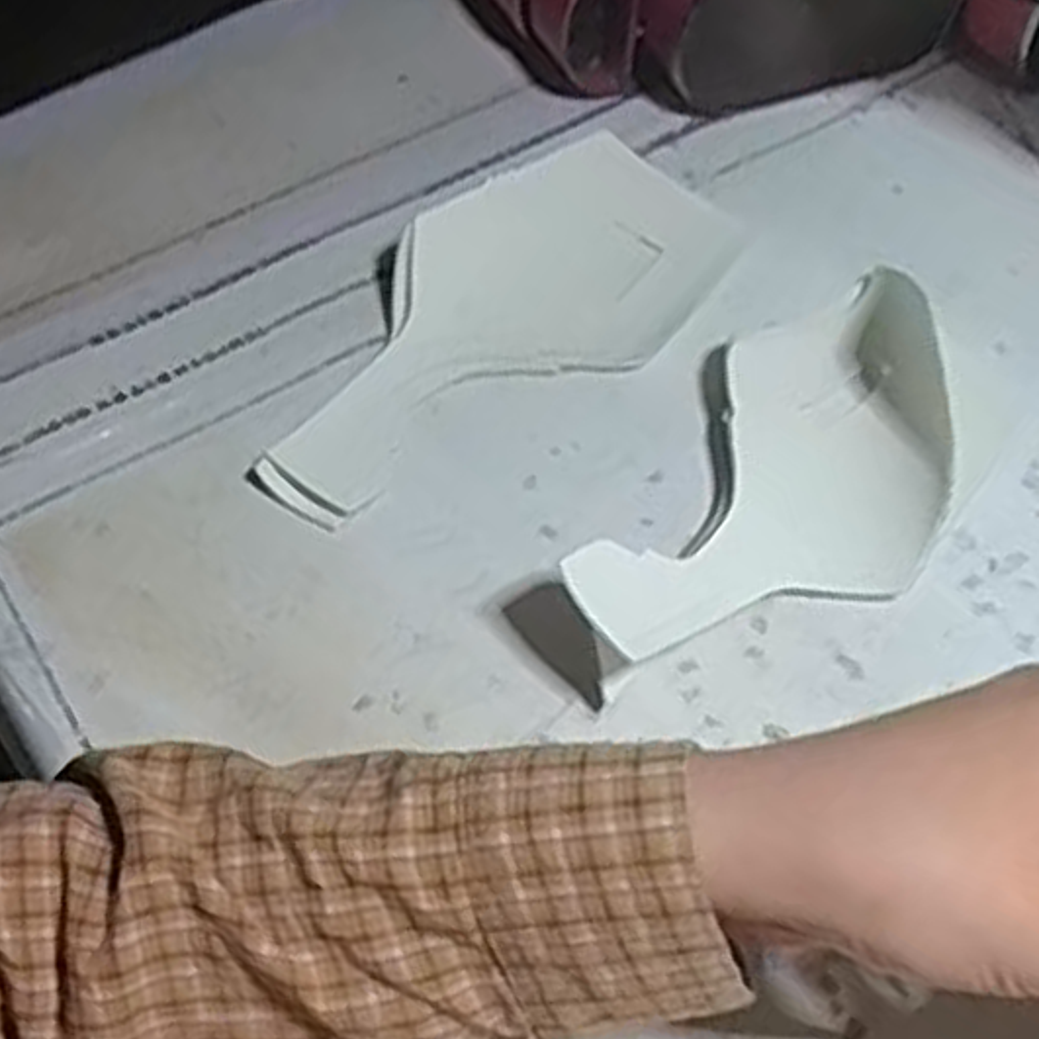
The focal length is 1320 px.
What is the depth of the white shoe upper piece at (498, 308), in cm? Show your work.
Edge pixels: (253, 475), (737, 224)
Real size ≈ 18.8 cm
Size in the image = √((737 − 253)² + (475 − 224)²) = 545 px
Depth = focal length × real size ÷ size in the image = 1320 × 18.8 ÷ 545 = 45.5 cm
